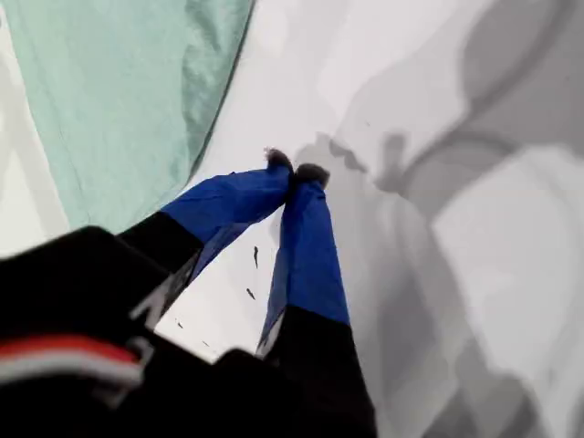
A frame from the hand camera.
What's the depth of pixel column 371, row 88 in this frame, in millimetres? 169
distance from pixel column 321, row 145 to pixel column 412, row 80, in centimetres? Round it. 5
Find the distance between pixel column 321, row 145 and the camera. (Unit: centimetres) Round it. 19
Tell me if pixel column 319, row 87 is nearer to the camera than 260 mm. Yep.
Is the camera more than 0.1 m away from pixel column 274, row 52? Yep.
